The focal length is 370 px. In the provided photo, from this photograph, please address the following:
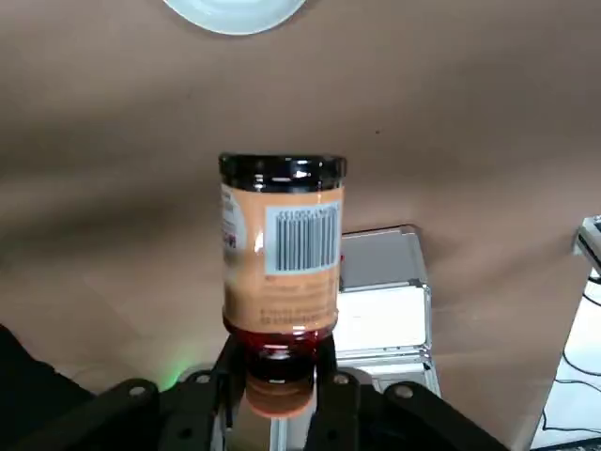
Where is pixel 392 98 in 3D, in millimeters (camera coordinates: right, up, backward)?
(103, 151, -414)

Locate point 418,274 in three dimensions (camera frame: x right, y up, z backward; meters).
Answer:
(0.147, -0.056, -0.460)

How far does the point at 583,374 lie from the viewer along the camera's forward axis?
796 mm

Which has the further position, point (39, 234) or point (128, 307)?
point (128, 307)

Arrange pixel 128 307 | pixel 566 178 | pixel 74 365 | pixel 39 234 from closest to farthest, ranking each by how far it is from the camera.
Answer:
pixel 566 178
pixel 39 234
pixel 128 307
pixel 74 365

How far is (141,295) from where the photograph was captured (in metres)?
0.69

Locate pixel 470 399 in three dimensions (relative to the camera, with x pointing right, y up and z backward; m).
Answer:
(0.420, -0.423, -0.904)

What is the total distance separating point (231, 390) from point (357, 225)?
1.450 ft

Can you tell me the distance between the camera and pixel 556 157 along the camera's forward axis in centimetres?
45.1

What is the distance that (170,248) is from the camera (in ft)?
1.97

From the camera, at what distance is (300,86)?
41.2cm

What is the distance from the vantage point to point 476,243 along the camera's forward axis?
0.56 m

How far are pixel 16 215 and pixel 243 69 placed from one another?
0.45m

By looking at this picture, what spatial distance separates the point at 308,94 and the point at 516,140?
0.847 feet

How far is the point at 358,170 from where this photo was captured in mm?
481

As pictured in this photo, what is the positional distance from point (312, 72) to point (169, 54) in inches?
6.20

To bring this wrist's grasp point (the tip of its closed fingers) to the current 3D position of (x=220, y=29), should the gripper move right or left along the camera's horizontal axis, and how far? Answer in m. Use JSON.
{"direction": "left", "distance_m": 0.073}

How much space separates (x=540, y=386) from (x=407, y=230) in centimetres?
62.8

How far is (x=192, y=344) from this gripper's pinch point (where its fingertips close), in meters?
0.71

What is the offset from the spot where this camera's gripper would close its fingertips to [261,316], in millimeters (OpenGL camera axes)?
(-5, 23, 40)

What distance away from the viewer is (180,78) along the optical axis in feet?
1.35

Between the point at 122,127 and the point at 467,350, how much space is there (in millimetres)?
750

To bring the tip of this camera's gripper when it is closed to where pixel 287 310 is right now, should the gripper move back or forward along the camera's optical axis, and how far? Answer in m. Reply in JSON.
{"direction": "back", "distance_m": 0.041}

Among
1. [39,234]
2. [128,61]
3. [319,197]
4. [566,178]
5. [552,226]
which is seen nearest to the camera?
[319,197]

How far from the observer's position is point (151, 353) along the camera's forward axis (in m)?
0.84

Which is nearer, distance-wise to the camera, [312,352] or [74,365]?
[312,352]

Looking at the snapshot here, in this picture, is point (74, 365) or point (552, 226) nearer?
point (552, 226)
